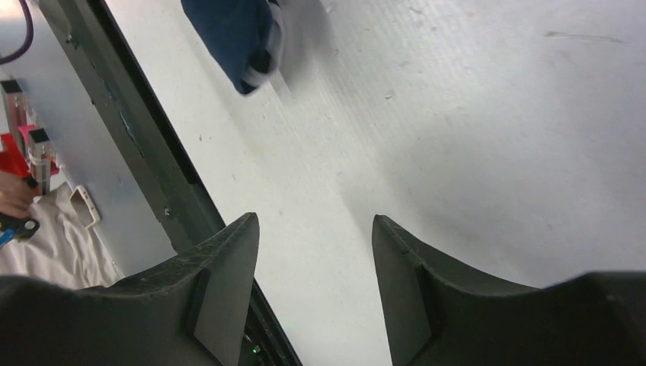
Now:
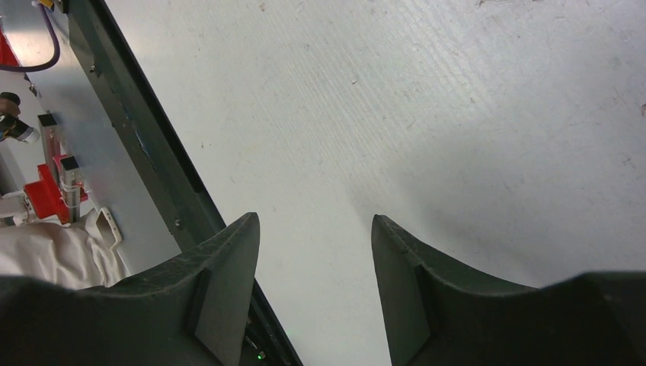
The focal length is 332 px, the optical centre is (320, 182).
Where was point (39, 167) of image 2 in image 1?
[3, 136]
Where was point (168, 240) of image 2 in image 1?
[155, 227]
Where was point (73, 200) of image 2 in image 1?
[42, 174]
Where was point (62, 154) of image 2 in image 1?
[29, 124]
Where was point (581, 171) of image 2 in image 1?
[635, 221]
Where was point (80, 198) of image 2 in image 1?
[50, 172]
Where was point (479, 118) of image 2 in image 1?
[529, 154]
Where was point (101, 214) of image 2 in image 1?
[77, 192]
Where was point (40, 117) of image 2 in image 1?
[3, 83]
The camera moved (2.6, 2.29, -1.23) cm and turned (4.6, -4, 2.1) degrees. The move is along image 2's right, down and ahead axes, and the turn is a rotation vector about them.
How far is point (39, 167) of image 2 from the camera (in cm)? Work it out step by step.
In image 1: (3, 136)
Lens distortion: small
With the camera's turn undone = (3, 136) rotated by (-4.6, 4, -2.1) degrees = (45, 175)
Disparity in y = 175 − 167 = 8 px, too small to triangulate
Estimated depth ≈ 93.7 cm
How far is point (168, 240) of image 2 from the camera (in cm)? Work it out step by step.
In image 1: (155, 227)
Lens distortion: small
With the camera's turn undone = (155, 227) rotated by (-4.6, 4, -2.1) degrees = (183, 258)
Disparity in y = 258 − 240 = 18 px
Pixels from centre = 258 − 182 = 76 px
Depth = (focal length × move down − pixels from centre × move ahead) / disparity = (332 × 2.29 − 76 × (-1.23)) / 18 = (760.28 − (-93.48)) / 18 = 853.76 / 18 = 47.4 cm
